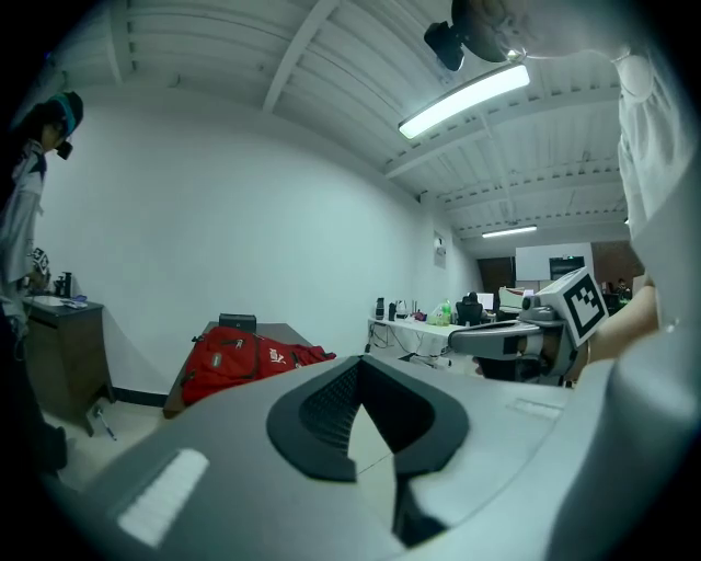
**Question:** From where this photo was taken, how far away is point (411, 231)? (Unit: m)
**Answer:** 2.43 m

**Question:** Which is more close to camera, the red backpack at (243, 358) or point (378, 330)?
**Answer:** the red backpack at (243, 358)

**Question:** how far away is point (271, 186) from the camera in this shot
(Unit: m)
**Answer:** 1.20 m

**Question:** Camera-wise, point (388, 142) or point (497, 264), which is closer?
**Answer:** point (388, 142)

